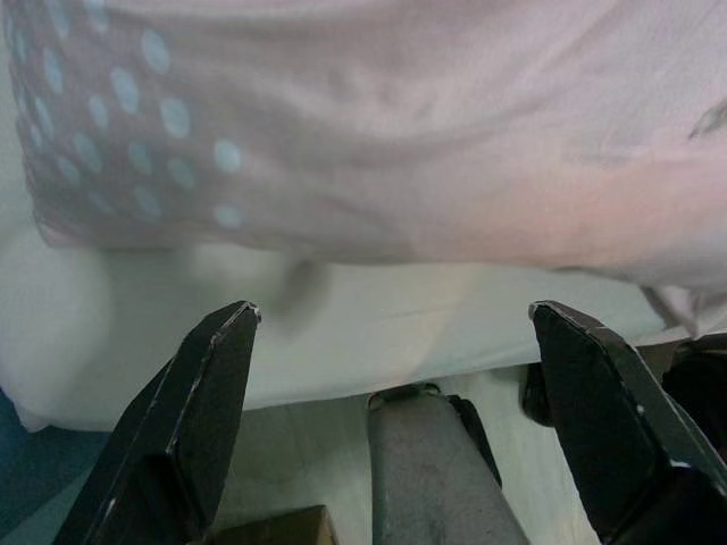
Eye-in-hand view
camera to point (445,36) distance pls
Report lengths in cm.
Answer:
13.4
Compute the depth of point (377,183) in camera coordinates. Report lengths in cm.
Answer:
16.4
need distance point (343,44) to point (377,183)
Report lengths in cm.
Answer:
4.6
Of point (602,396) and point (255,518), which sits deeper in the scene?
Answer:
point (255,518)
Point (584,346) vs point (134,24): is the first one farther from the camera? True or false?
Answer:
False.
